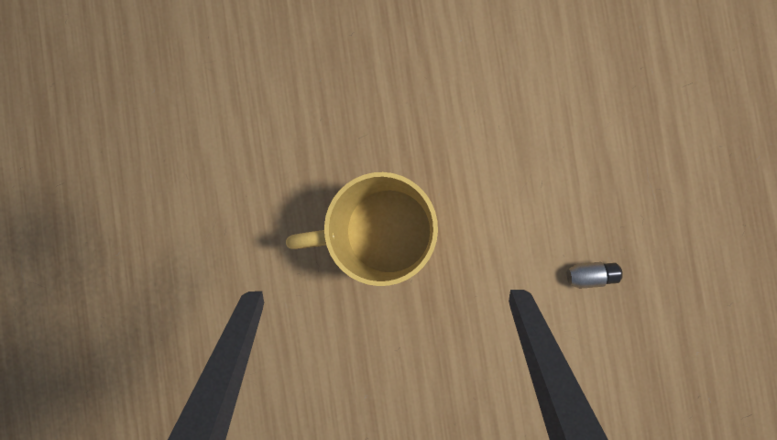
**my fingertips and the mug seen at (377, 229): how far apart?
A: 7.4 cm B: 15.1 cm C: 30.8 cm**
C

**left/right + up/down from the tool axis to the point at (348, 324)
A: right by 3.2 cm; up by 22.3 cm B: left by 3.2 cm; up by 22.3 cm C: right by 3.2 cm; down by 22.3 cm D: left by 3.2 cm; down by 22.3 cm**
D

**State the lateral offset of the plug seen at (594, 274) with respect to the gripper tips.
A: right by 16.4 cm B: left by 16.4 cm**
A

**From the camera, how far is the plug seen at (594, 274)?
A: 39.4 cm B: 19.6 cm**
A

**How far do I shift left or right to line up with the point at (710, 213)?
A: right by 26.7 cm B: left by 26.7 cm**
A

